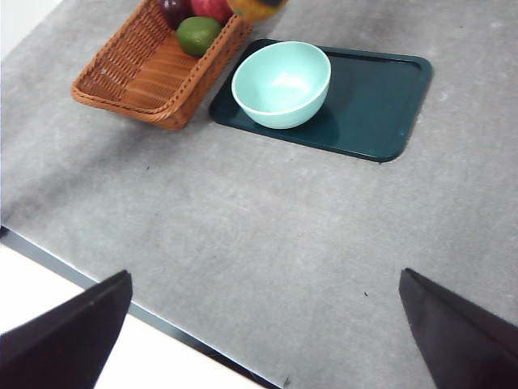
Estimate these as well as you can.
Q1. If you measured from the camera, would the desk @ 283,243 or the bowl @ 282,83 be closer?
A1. the desk

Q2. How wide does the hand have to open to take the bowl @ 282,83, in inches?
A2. about 4.7 inches

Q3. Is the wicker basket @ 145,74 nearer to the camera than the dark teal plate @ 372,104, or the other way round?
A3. the dark teal plate

